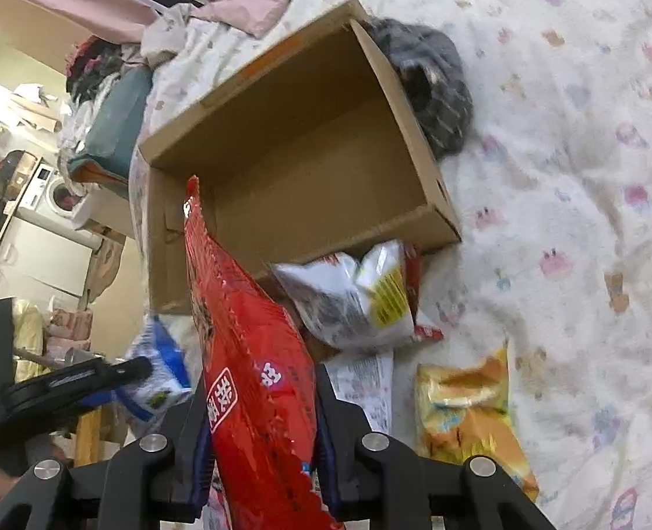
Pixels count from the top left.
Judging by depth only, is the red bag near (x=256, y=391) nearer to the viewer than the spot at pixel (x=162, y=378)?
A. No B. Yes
B
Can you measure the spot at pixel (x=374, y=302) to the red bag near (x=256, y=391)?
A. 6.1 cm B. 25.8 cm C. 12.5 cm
C
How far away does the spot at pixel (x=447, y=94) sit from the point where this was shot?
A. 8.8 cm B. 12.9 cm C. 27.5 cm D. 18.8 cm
C
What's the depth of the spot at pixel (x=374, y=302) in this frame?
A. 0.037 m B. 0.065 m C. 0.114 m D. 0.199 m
D
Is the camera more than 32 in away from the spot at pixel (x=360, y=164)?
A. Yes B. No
B
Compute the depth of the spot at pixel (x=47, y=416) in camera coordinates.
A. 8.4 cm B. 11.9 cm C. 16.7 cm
C
